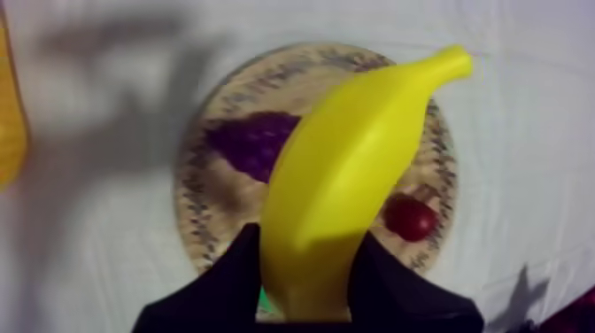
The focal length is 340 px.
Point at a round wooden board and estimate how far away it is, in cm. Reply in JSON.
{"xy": [277, 83], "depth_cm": 32.5}
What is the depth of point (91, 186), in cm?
30.5
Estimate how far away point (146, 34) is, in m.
0.296
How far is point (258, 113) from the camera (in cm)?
32.7
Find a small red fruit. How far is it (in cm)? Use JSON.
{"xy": [410, 218], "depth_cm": 35.1}
